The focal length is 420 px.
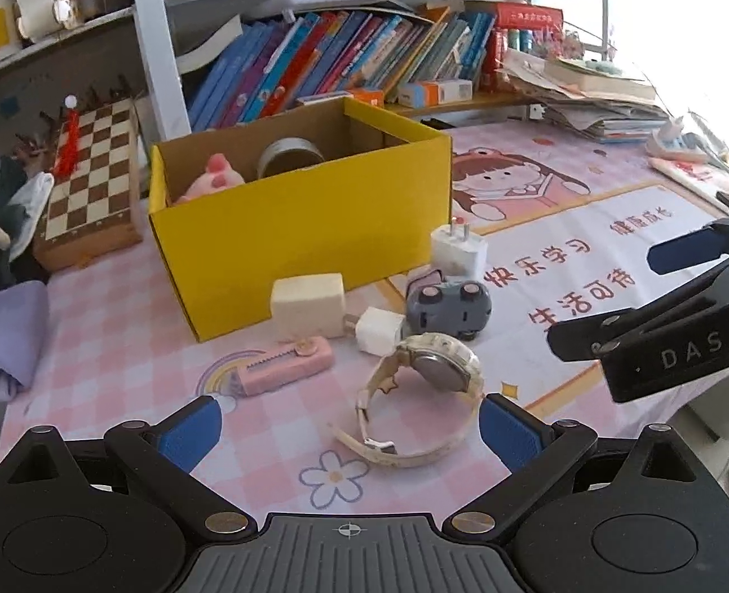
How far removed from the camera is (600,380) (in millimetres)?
262

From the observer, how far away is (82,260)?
1.432ft

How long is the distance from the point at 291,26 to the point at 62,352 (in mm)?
606

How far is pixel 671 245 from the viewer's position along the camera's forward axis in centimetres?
19.6

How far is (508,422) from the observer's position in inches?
4.49

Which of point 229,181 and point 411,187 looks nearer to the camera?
point 411,187

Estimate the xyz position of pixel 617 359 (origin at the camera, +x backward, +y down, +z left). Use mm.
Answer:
(-111, 19, -77)

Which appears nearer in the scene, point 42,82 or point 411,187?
point 411,187

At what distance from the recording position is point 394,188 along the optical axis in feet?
1.06

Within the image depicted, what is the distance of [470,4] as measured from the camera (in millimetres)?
773

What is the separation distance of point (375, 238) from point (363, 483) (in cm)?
19.4

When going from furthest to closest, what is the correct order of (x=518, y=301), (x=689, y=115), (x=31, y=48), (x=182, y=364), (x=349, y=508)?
1. (x=689, y=115)
2. (x=31, y=48)
3. (x=518, y=301)
4. (x=182, y=364)
5. (x=349, y=508)

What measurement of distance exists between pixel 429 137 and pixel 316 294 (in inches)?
6.63

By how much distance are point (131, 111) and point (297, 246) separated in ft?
1.50

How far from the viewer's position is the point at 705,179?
539 millimetres

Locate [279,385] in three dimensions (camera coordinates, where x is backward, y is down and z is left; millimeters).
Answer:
(-280, 61, 58)

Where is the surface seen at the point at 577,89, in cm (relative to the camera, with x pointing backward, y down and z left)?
(-60.1, -35.8, -37.3)

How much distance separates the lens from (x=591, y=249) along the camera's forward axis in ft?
1.28

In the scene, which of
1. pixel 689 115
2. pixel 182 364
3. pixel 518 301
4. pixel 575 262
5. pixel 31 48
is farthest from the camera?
pixel 689 115

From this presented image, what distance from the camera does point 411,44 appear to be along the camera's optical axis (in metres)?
0.69

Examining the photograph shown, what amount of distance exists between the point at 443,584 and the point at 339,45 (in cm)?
77.3

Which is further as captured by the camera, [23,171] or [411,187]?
[23,171]

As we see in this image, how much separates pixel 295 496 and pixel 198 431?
0.420ft
